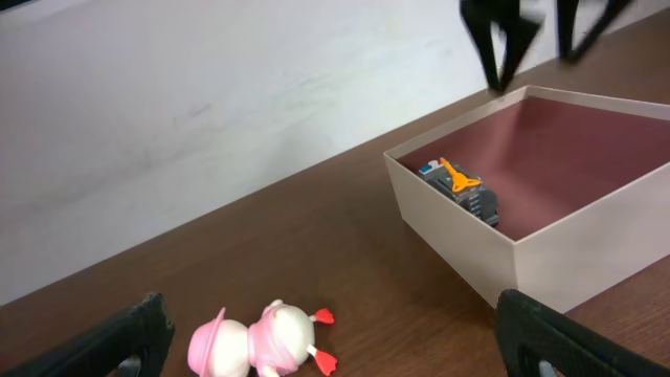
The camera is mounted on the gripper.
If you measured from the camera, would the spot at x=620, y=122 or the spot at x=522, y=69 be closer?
spot at x=620, y=122
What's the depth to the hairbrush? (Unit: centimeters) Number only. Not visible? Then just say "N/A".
N/A
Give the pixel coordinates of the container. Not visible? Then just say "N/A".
x=544, y=251
